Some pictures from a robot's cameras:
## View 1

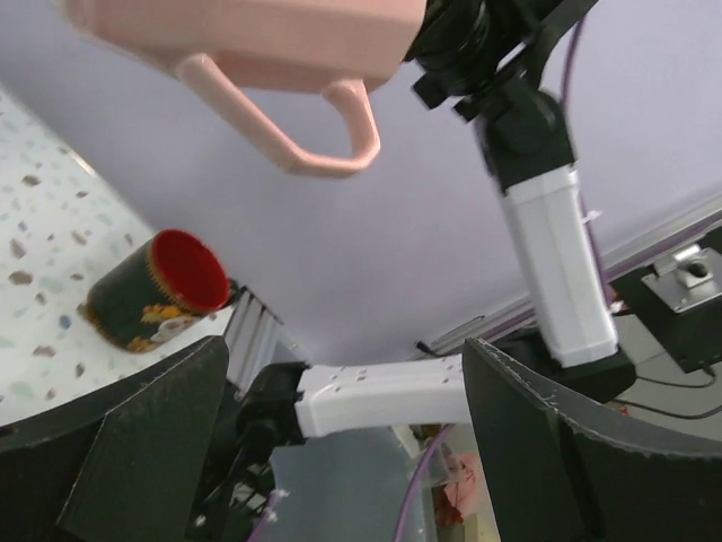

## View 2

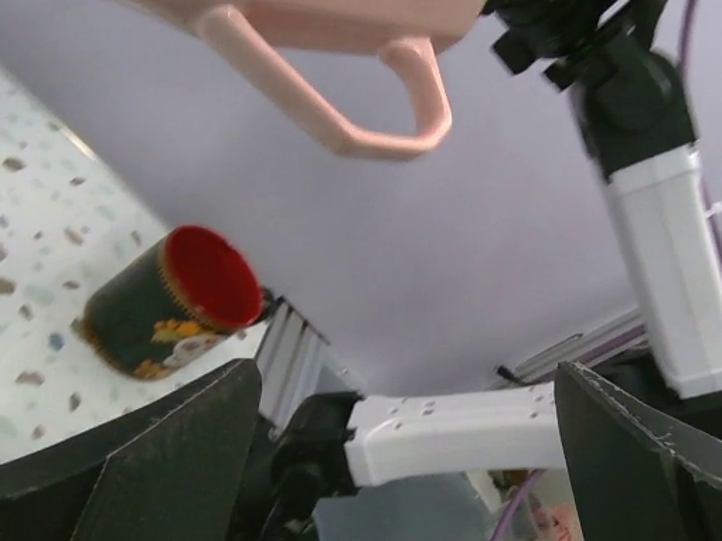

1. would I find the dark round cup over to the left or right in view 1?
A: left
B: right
A
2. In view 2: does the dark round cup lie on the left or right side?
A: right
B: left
B
